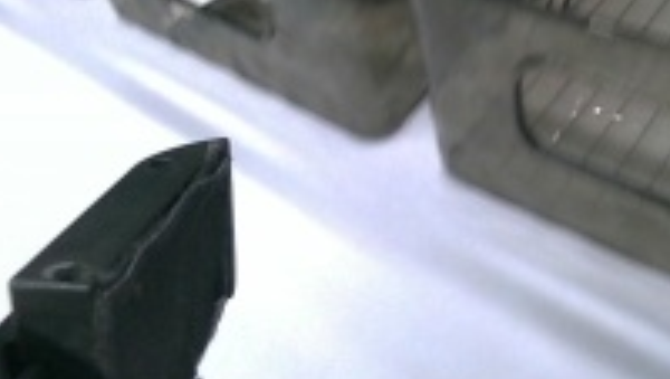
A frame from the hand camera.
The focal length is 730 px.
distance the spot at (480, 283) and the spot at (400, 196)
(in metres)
~0.039 metres
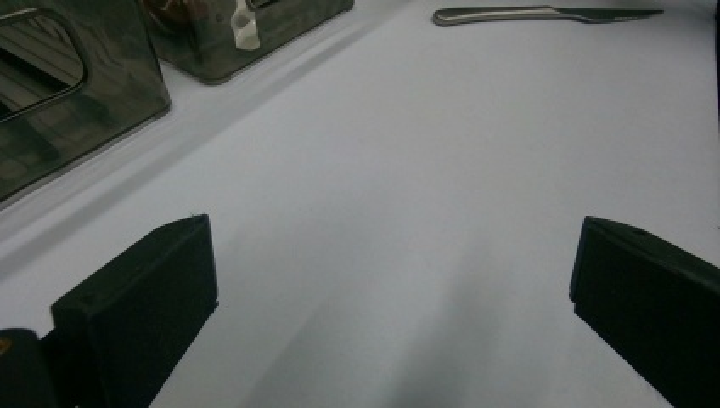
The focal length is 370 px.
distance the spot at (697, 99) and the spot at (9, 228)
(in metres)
~0.390 metres
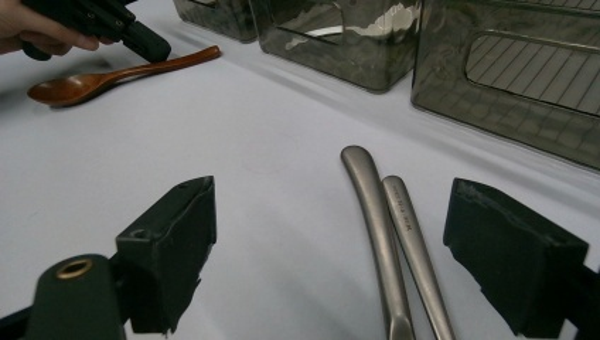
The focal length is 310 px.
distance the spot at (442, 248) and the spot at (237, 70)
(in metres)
~0.238 metres
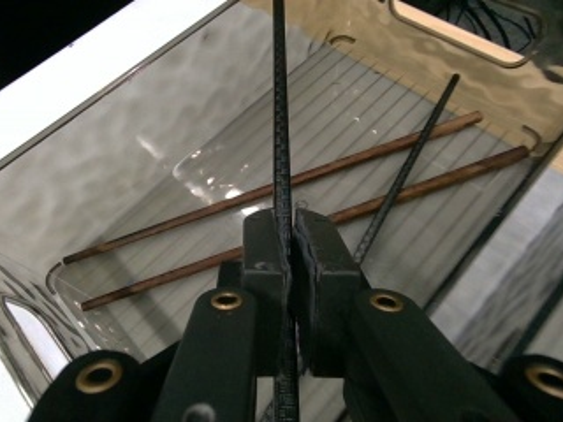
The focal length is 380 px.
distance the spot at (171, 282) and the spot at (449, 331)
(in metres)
~0.136 metres
